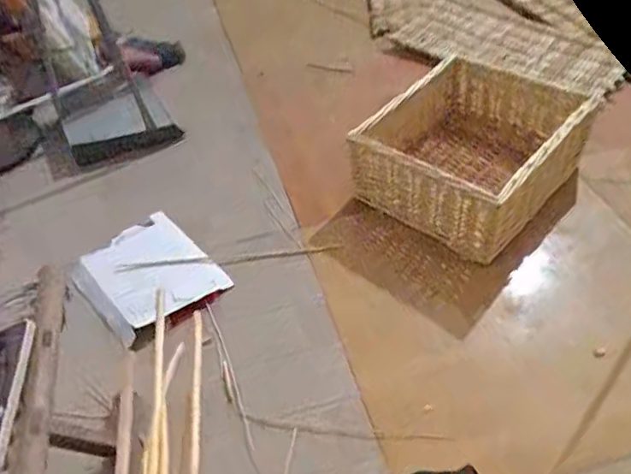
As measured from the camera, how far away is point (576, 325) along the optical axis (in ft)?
3.160

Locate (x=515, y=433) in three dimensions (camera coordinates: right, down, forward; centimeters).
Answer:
(32.8, 32.3, 94.6)

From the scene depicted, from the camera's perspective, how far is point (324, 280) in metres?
1.164

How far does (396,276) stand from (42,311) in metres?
0.685

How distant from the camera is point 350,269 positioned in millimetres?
1175

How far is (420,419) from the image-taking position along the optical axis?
3.232 feet

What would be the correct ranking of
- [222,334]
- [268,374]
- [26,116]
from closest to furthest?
1. [268,374]
2. [222,334]
3. [26,116]

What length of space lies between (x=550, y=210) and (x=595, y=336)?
36.1cm

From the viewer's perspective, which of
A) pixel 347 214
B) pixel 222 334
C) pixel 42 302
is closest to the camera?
pixel 42 302

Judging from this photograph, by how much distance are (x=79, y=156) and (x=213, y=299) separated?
0.564 meters

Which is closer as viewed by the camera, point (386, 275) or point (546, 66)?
point (386, 275)

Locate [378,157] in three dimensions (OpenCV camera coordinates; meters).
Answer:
(0.125, -0.159, 1.141)

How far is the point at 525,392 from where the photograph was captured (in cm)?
96.0

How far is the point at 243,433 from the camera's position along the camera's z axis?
2.874 feet

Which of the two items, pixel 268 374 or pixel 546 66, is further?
pixel 546 66

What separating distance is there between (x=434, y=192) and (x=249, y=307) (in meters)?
0.422

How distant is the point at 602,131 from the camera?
148.5 cm

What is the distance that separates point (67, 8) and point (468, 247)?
3.493 feet

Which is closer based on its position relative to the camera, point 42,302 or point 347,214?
point 42,302

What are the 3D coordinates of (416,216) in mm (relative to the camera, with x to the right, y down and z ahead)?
(203, -40, 1155)

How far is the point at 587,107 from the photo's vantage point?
47.89 inches

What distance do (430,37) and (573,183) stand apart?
0.881 metres

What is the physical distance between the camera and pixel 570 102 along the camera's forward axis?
1324 millimetres
